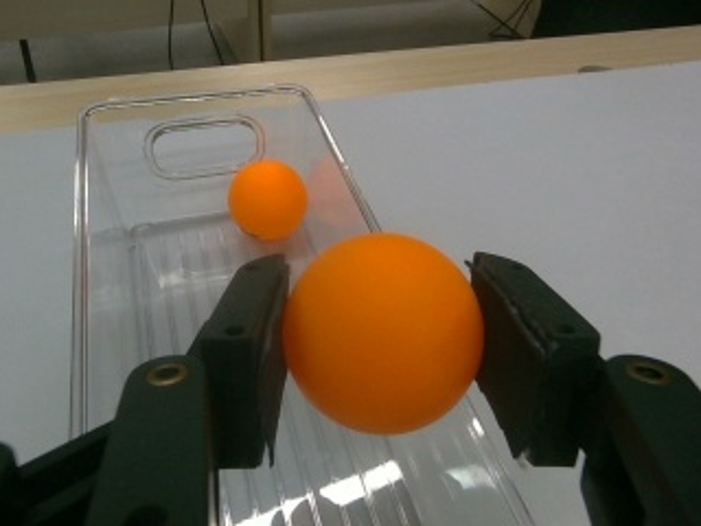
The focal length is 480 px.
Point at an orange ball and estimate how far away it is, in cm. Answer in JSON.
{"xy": [382, 327], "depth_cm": 7.6}
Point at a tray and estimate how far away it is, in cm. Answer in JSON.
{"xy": [163, 246], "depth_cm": 24.8}
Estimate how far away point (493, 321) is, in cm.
8.4
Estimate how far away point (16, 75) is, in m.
1.540
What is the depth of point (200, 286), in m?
0.234
